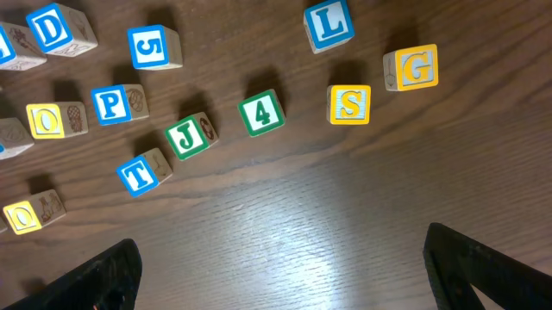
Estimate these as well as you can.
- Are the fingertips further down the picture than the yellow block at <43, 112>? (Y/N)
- Y
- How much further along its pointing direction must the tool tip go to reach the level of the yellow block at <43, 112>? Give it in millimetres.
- 156 mm
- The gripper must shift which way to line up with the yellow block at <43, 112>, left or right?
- left
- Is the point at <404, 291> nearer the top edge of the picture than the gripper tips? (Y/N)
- N
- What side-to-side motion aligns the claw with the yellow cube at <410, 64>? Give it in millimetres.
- right by 100 mm
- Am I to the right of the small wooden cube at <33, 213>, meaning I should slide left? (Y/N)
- Y
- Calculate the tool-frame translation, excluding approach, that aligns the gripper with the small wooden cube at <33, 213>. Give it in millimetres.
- left by 226 mm and down by 88 mm
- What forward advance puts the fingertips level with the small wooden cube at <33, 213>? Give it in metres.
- 0.139 m
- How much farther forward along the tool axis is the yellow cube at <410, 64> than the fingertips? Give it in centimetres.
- 14.3 cm
